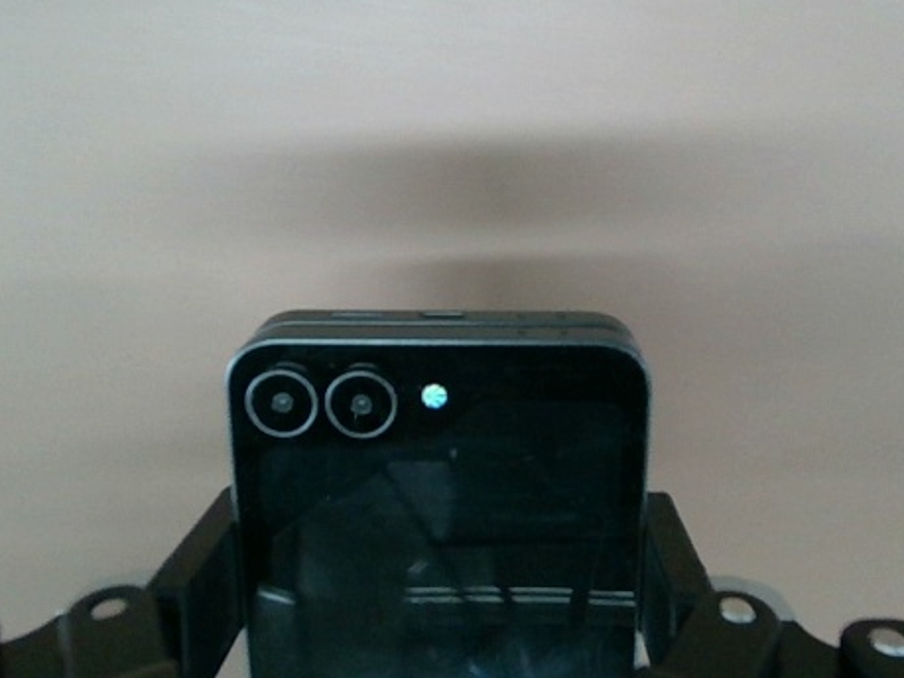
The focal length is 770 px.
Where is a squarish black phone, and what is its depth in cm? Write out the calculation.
Position in the image: (442, 466)
Edges: (235, 502), (643, 502)
Size in the image = 643 - 235 = 408 px
Real size ≈ 7.1 cm
Depth = focal length · real size / size in the image = 770 · 7.1 / 408 = 13.4 cm
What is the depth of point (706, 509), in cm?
28.0
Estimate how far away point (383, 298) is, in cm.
25.8
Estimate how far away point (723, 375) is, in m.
0.269
